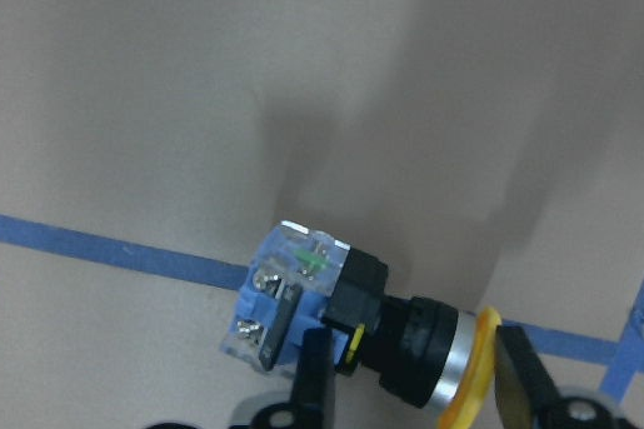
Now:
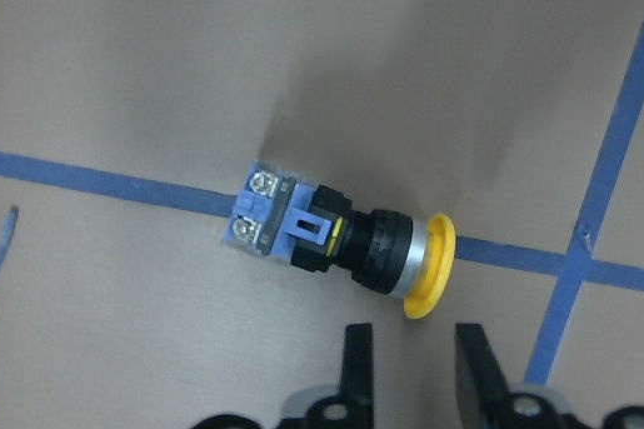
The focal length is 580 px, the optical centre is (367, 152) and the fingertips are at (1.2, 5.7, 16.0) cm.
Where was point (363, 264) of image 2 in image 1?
[391, 364]
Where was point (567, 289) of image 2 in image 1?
[617, 380]
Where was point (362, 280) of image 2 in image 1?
[391, 387]
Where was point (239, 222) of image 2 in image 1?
[241, 321]
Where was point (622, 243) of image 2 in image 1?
out of view
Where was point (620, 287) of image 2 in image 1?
out of view
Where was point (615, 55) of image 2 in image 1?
out of view
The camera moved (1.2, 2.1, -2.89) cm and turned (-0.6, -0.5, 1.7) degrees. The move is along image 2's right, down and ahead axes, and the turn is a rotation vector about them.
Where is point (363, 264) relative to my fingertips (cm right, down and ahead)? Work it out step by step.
In image 1: (391, 364)
Lens distortion: small
Without the rotation = (391, 364) rotated by (0.6, 0.5, -1.7) degrees = (402, 356)
Disparity in y = 356 - 264 = 92 px
Pixels from centre = 356 - 152 = 204 px
Depth = (focal length * move down - pixels from centre * move ahead) / disparity = (580 * 2.1 - 204 * (-2.89)) / 92 = (1218 - (-589.56)) / 92 = 1807.56 / 92 = 19.6 cm
Right of the camera = (x - centre x) * depth / focal length = (363 - 367) * 19.6 / 580 = -0.1 cm
Down from the camera = (y - centre y) * depth / focal length = (264 - 152) * 19.6 / 580 = 3.8 cm
Offset = (right, down, depth) - fingertips = (-0.1, 3.8, 19.6) - (1.2, 5.7, 16.0) = (-1.3, -1.9, 3.6) cm
Would closing now pinch that exact spot? no
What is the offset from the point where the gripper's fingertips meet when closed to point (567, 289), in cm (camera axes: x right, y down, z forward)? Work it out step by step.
In image 1: (617, 380)
Lens distortion: small
Without the rotation = (617, 380) rotated by (0.6, 0.5, -1.7) degrees = (629, 366)
Disparity in y = 366 - 289 = 77 px
Pixels from centre = 366 - 152 = 214 px
Depth = (focal length * move down - pixels from centre * move ahead) / disparity = (580 * 2.1 - 214 * (-2.89)) / 77 = (1218 - (-618.46)) / 77 = 1836.46 / 77 = 23.9 cm
Right of the camera = (x - centre x) * depth / focal length = (567 - 367) * 23.9 / 580 = 8.2 cm
Down from the camera = (y - centre y) * depth / focal length = (289 - 152) * 23.9 / 580 = 5.6 cm
Offset = (right, down, depth) - fingertips = (8.2, 5.6, 23.9) - (1.2, 5.7, 16.0) = (7.0, -0.1, 7.9) cm
Would closing now pinch that exact spot? no
